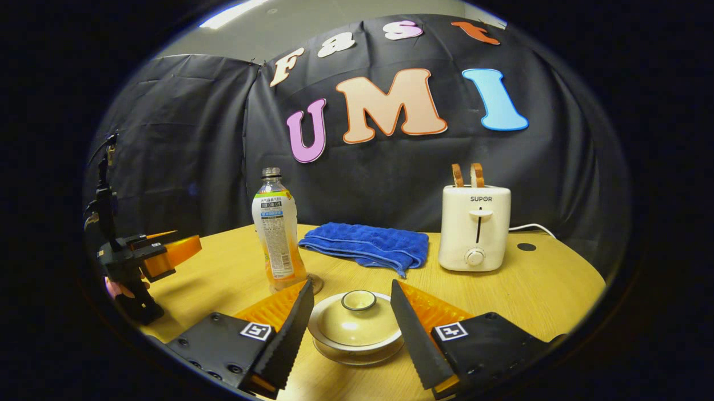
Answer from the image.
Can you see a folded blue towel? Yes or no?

Yes.

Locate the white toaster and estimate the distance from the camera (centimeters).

(x=475, y=227), 26 centimeters

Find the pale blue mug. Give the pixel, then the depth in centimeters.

I don't see the pale blue mug anywhere in the frame.

